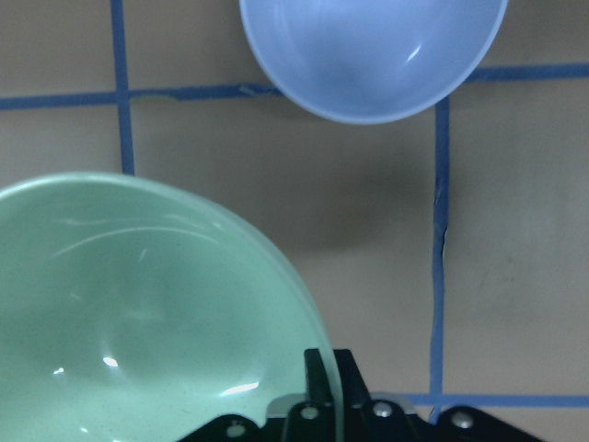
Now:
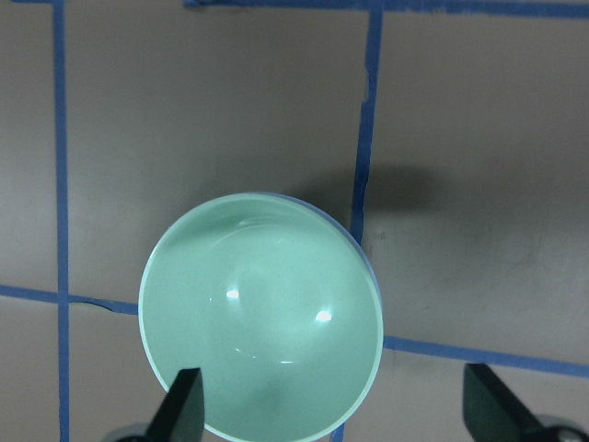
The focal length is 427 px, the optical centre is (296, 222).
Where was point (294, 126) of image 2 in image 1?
out of view
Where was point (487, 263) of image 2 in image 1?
out of view
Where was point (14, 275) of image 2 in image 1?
[65, 80]
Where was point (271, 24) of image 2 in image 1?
out of view
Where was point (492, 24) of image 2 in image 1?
out of view
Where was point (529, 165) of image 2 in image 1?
out of view
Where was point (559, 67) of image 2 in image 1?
out of view
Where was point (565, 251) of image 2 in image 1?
out of view
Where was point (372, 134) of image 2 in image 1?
out of view
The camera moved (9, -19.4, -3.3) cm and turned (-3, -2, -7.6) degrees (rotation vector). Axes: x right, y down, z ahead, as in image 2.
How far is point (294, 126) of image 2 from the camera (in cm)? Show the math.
In image 1: out of view, so can't triangulate
Depth ≈ 31.2 cm
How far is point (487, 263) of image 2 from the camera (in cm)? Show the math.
In image 1: out of view, so can't triangulate
Depth ≈ 30.7 cm
